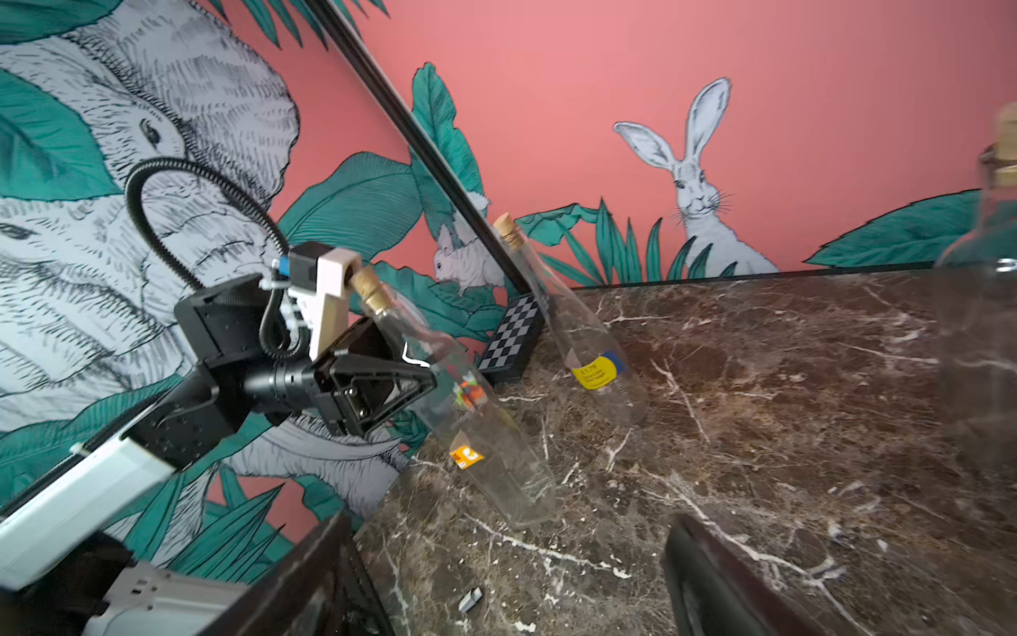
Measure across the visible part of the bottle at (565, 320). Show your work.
Actual size ≈ 5.5 cm
Endpoints: (550, 331), (587, 306)
Apparent size = √((587 − 550)² + (331 − 306)²) = 45 px
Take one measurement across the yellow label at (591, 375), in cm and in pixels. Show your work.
Actual size ≈ 5.1 cm
Endpoints: (579, 381), (614, 365)
Apparent size = √((614 − 579)² + (381 − 365)²) = 38 px
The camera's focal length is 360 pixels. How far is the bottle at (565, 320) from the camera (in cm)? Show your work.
Depth = focal length × actual size ÷ apparent size = 360 × 5.5 ÷ 45 = 44.0 cm
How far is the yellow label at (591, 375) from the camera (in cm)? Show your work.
Depth = focal length × actual size ÷ apparent size = 360 × 5.1 ÷ 38 = 48.3 cm
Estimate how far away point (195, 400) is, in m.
0.323
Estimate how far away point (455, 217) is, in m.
0.939
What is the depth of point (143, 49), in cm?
59.2
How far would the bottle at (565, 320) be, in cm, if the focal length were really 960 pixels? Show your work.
Depth = focal length × actual size ÷ apparent size = 960 × 5.5 ÷ 45 = 117.3 cm
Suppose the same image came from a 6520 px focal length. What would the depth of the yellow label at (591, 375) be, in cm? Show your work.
Depth = focal length × actual size ÷ apparent size = 6520 × 5.1 ÷ 38 = 875.1 cm
